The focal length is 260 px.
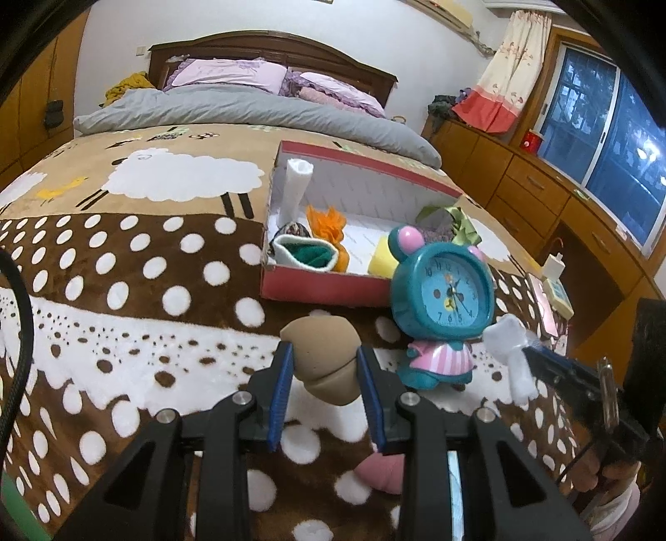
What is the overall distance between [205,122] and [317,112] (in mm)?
438

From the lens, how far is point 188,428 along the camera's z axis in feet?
0.217

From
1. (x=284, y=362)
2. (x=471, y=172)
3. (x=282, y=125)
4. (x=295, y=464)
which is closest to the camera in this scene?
(x=284, y=362)

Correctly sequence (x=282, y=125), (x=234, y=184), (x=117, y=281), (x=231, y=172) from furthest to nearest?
(x=282, y=125) > (x=231, y=172) > (x=234, y=184) > (x=117, y=281)

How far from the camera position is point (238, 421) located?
6.9 cm

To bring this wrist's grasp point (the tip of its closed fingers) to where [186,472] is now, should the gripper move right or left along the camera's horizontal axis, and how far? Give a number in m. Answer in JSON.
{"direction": "left", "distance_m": 0.044}

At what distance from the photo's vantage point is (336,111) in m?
0.888

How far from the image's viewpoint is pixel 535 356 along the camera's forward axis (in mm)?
131

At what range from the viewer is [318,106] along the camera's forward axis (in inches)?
34.82

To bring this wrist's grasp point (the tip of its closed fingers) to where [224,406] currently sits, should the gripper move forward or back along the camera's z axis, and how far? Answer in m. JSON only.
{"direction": "back", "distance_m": 0.057}

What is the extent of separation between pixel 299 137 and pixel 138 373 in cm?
82.2

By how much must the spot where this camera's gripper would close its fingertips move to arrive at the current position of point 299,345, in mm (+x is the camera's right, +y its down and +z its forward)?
(-11, -7, -14)

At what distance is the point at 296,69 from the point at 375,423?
2285 mm

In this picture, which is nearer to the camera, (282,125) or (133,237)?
(133,237)

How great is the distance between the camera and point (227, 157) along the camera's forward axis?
0.453 metres

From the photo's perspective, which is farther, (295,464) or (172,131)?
(172,131)

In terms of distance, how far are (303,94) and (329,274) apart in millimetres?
1491

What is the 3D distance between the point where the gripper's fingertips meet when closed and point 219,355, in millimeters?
91

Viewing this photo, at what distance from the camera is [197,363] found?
0.167m

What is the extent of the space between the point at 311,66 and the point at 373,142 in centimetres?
133.5

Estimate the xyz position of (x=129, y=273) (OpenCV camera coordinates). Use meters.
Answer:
(-0.189, -0.012, 0.198)

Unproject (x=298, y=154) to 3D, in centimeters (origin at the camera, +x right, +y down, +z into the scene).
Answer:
(-2.9, -15.6, 27.6)

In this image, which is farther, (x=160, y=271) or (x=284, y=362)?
(x=160, y=271)

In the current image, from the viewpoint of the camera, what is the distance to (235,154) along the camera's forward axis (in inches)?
18.64

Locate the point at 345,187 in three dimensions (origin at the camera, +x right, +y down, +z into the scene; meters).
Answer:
(0.031, -0.131, 0.324)

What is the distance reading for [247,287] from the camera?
0.227 metres

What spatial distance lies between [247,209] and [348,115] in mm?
877
